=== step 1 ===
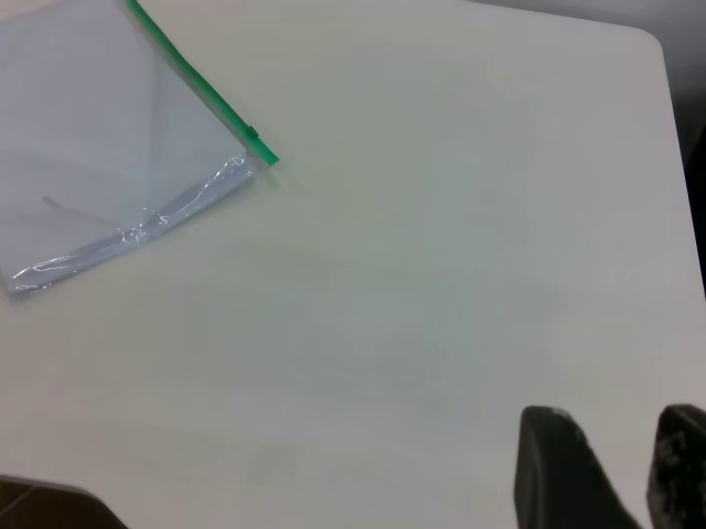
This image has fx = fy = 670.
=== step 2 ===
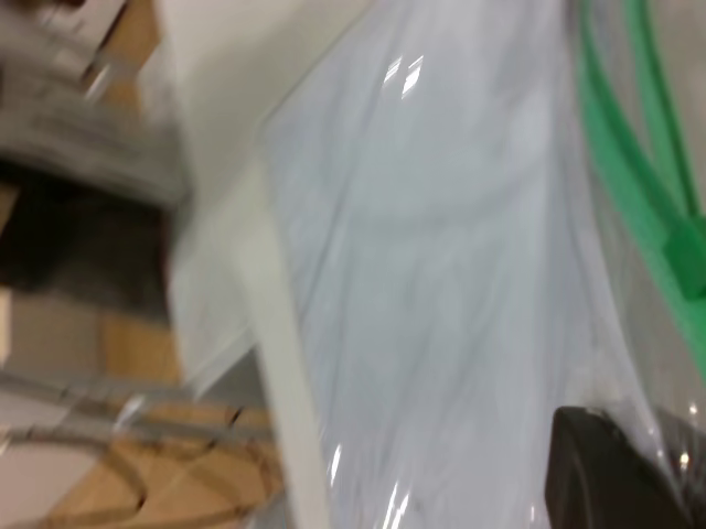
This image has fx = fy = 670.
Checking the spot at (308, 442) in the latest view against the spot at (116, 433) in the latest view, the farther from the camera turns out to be the spot at (116, 433) in the latest view.
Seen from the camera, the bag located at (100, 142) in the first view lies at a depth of 56.7 centimeters.
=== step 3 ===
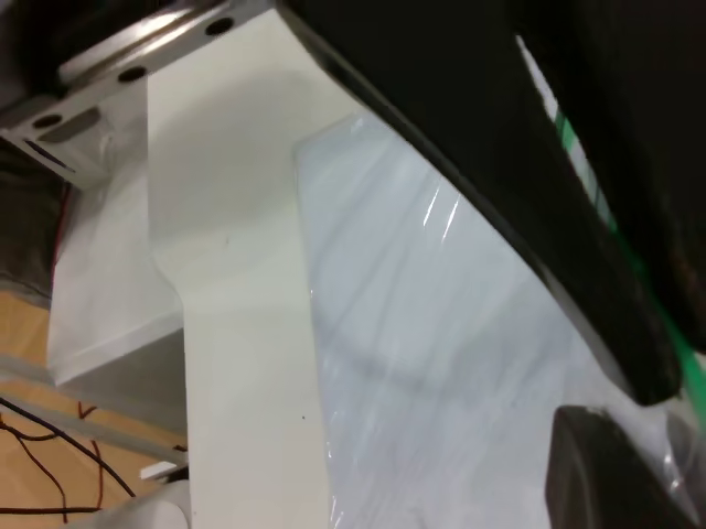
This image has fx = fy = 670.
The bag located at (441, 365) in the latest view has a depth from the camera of 29.1 centimeters.
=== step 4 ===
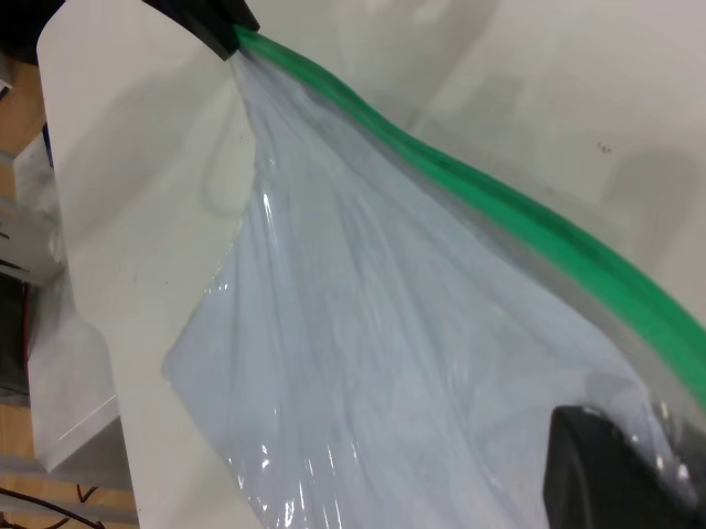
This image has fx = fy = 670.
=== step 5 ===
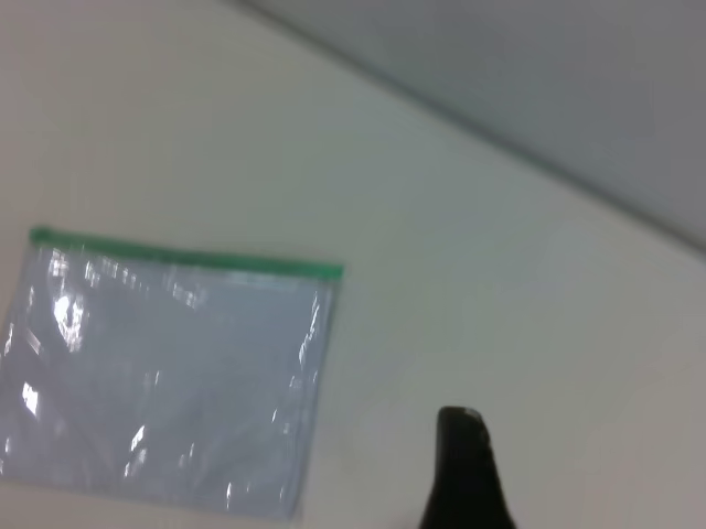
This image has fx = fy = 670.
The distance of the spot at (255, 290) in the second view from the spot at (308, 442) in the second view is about 9.7 centimeters.
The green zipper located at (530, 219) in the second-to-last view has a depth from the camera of 29.4 centimeters.
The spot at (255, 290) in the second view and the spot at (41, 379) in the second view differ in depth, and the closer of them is the spot at (255, 290) in the second view.
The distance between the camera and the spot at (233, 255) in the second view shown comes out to 40.2 centimeters.
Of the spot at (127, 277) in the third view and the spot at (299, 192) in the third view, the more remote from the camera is the spot at (127, 277) in the third view.
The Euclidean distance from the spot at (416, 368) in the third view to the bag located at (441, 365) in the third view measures 1.3 centimeters.
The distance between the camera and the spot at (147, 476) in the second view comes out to 174.0 centimeters.
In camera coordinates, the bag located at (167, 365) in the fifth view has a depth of 64.3 centimeters.
